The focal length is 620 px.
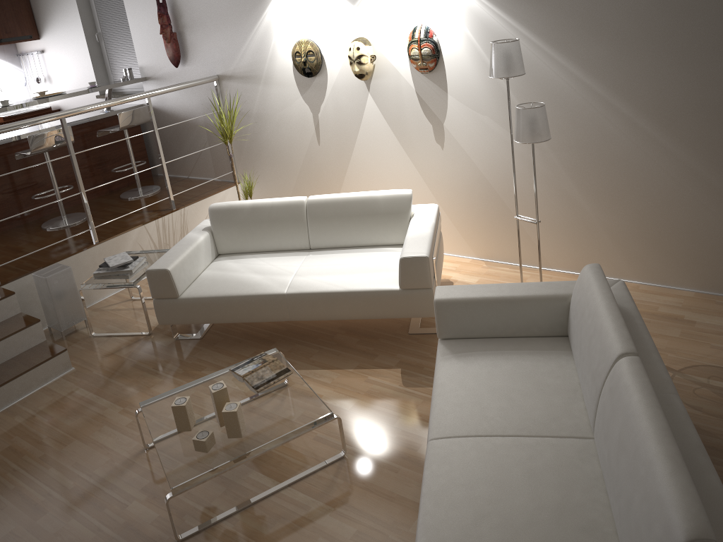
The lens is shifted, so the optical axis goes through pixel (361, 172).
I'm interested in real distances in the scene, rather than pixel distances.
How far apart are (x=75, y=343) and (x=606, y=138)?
12.4 feet

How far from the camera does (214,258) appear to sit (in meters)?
4.35

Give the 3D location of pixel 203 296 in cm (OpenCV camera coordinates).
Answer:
(-97, 77, 382)

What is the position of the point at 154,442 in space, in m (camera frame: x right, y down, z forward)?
(-0.92, 1.20, 2.74)

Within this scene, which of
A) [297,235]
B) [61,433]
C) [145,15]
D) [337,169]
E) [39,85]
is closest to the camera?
[61,433]

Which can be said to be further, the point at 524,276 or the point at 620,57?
the point at 524,276

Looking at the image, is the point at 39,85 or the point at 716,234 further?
the point at 39,85

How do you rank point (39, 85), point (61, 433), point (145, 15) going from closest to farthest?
point (61, 433)
point (145, 15)
point (39, 85)

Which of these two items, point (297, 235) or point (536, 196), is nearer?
point (536, 196)

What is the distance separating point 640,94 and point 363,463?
8.40ft

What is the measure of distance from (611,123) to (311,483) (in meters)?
2.65

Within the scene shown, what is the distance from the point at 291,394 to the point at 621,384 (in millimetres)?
1551

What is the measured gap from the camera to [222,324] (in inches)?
166

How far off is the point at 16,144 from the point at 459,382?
4690mm

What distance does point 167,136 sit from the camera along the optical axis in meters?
6.45

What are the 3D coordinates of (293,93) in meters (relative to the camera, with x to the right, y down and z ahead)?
(-0.58, -0.67, 5.25)

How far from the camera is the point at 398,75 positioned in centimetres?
458

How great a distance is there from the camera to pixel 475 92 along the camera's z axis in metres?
4.26

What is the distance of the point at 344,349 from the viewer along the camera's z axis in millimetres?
3715

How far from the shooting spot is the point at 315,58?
494 cm

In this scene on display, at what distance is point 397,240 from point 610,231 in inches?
54.2

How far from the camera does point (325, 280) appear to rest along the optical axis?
3754 millimetres

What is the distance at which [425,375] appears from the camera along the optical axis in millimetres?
3363
